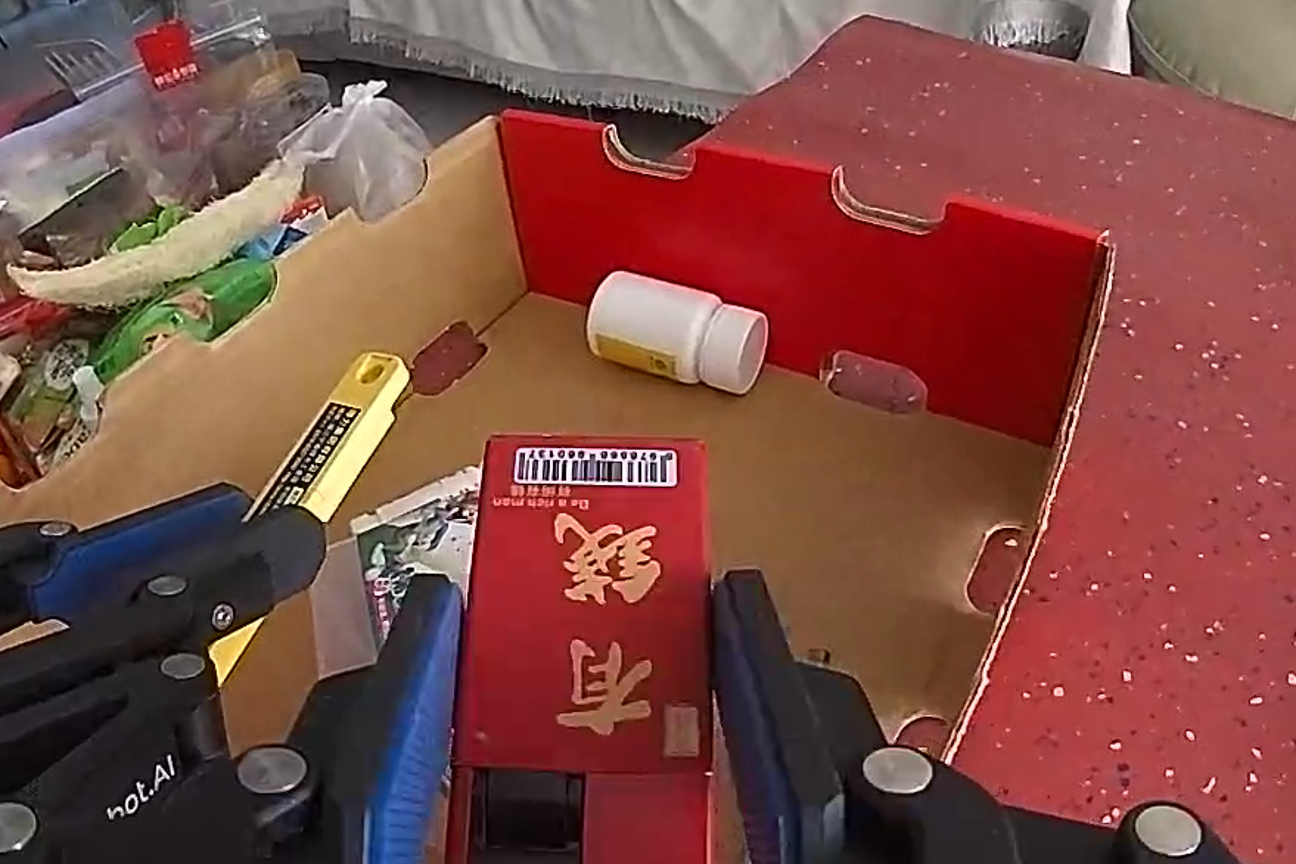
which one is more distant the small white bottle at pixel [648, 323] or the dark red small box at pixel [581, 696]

The small white bottle.

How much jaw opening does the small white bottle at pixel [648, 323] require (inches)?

Approximately 1.4 inches.

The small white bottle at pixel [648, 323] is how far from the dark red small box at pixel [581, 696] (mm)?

Approximately 232 millimetres.

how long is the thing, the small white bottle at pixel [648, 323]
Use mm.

Approximately 67 millimetres.

